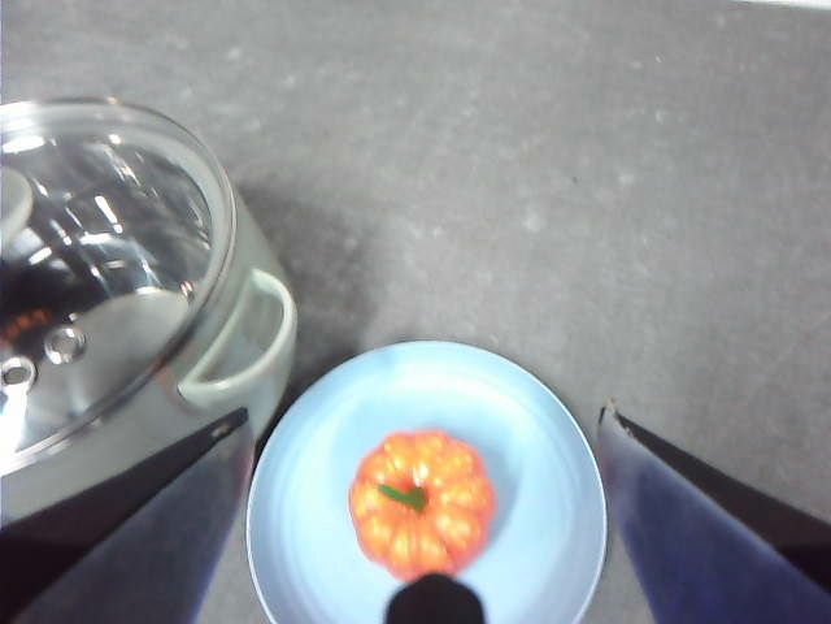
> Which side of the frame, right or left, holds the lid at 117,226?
left
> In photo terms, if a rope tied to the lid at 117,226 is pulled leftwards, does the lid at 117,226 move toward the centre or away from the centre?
away from the centre
